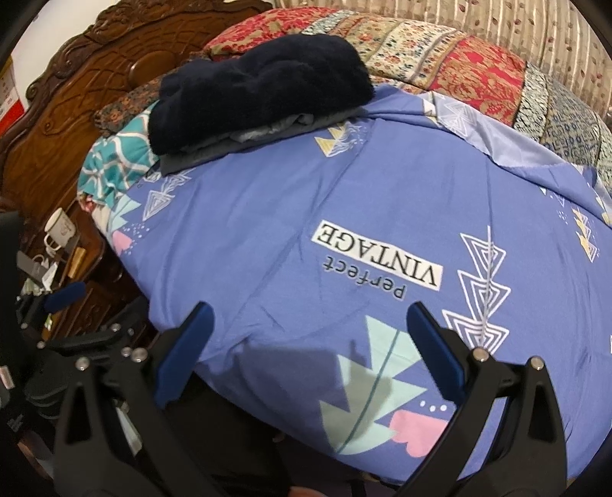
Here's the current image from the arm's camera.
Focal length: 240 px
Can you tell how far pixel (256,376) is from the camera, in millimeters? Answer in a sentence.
Relative to the camera, pixel (256,376) sits at a depth of 211 mm.
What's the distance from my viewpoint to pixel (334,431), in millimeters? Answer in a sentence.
Seen from the camera, pixel (334,431) lies at a depth of 173 mm.
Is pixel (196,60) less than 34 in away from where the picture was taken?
Yes.
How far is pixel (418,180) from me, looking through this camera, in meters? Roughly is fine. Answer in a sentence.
Pixel (418,180) lies at roughly 0.35 m from the camera.
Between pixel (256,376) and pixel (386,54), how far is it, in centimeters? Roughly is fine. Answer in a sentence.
Pixel (386,54) and pixel (256,376) are 75 cm apart.
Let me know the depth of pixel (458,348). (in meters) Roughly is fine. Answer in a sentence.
Relative to the camera, pixel (458,348) sits at a depth of 0.07 m.
